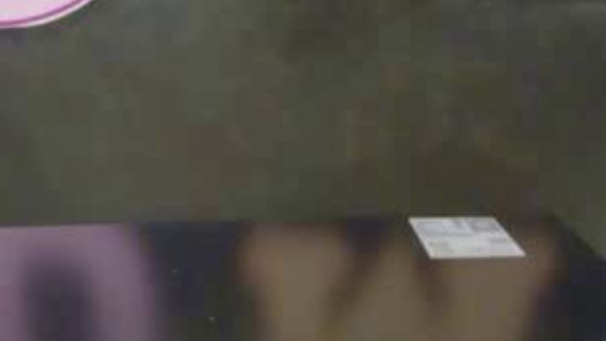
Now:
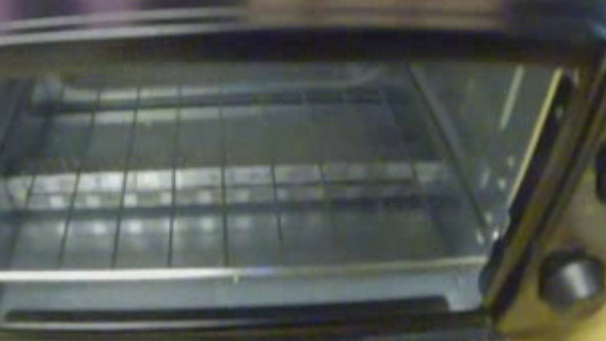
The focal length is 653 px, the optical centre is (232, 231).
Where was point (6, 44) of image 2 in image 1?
out of view
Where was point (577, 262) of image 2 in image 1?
out of view
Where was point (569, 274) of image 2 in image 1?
out of view
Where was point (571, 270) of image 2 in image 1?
out of view
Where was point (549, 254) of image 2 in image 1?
out of view
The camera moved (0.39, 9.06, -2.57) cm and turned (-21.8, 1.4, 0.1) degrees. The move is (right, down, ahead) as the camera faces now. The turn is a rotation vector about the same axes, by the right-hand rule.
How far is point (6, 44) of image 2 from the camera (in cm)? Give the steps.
Same point in image 1: out of view, so can't triangulate
Depth by eye ≈ 18.6 cm
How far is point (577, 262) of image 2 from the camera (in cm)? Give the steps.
Same point in image 1: out of view, so can't triangulate
Depth by eye ≈ 27.0 cm
